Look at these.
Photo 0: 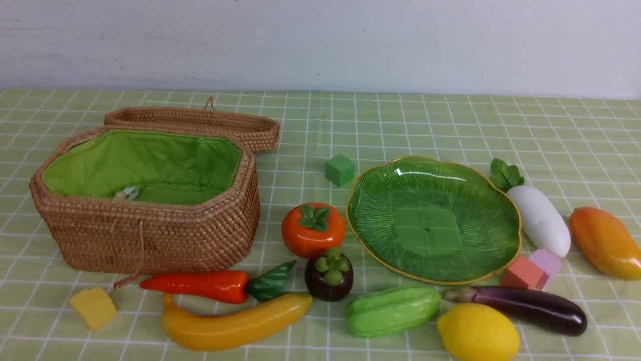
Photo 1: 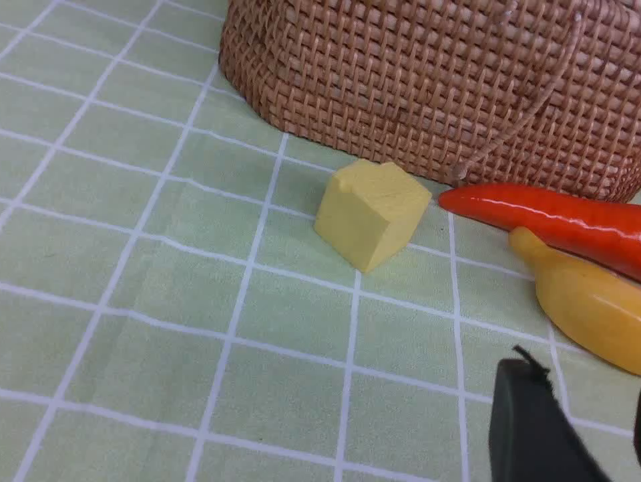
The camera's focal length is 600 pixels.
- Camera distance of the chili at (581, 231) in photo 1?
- 29.0 cm
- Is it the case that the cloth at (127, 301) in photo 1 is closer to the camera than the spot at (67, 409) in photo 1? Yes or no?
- no
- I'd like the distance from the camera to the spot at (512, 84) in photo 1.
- 27.2 cm
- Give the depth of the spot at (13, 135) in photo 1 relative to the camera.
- 26.7 cm
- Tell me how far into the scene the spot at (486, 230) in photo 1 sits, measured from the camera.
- 32.2 cm
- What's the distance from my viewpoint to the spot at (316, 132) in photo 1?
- 31.7 cm
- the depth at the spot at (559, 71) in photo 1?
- 26.3 cm
